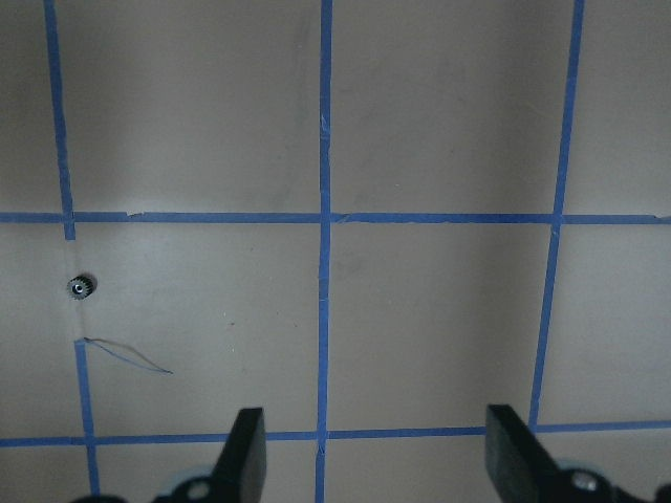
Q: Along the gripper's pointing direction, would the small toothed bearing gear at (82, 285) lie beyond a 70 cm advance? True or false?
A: false
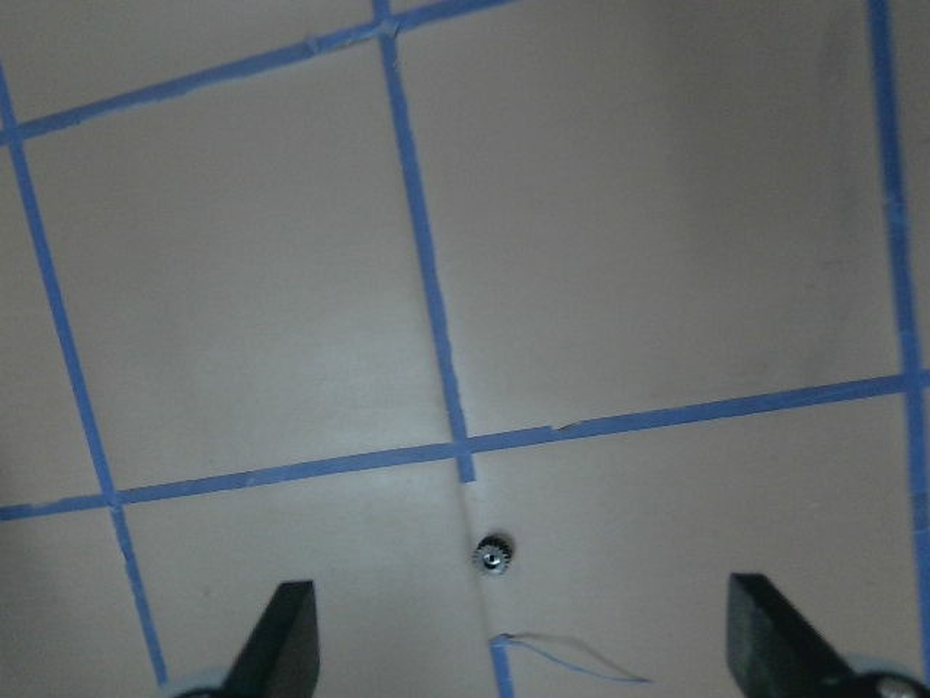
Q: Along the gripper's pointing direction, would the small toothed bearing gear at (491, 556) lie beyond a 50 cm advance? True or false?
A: false
